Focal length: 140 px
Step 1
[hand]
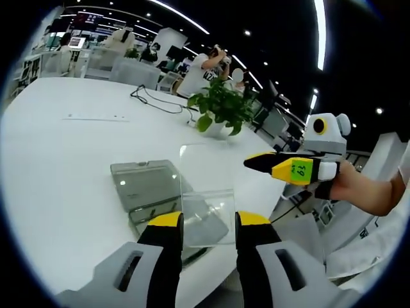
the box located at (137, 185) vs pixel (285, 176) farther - The box located at (137, 185).
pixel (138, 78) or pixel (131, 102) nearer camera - Pixel (131, 102).
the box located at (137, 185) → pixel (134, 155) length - 12.4 centimeters.
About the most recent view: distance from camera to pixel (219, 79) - 66.3 centimeters.
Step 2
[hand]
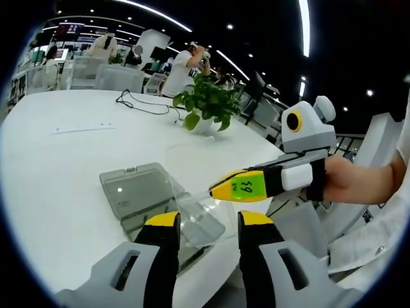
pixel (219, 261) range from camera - 20.7 centimeters.
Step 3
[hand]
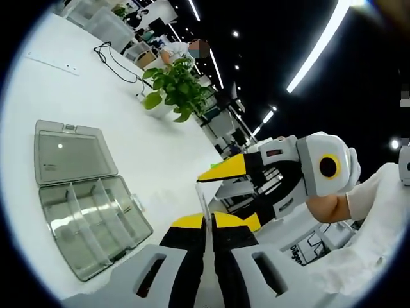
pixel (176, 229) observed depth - 7.7 centimeters.
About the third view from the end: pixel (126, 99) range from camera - 59.5 centimeters.
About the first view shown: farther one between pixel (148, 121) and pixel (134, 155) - Pixel (148, 121).
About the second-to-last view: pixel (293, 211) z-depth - 29.6 centimeters.
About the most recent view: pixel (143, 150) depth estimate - 39.0 centimeters.
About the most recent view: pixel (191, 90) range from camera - 55.9 centimeters.
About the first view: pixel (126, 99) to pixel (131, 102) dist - 4.3 centimeters.
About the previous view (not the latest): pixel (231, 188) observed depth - 11.2 centimeters.
